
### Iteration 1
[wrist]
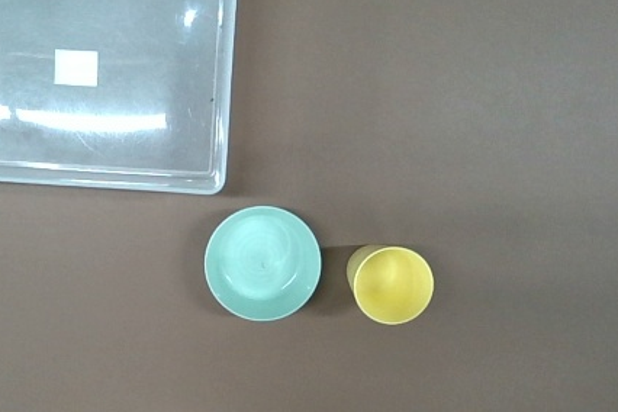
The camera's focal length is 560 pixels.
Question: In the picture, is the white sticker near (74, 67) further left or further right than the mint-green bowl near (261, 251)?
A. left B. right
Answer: A.

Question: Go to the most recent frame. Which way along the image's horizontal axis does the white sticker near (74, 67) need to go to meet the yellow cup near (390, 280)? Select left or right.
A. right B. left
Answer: A.


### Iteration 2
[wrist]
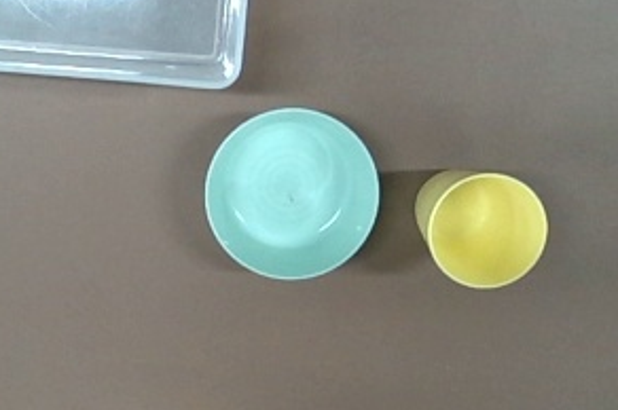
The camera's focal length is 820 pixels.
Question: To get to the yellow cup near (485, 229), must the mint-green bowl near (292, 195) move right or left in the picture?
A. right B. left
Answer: A.

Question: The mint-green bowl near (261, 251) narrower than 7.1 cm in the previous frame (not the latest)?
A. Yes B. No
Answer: B.

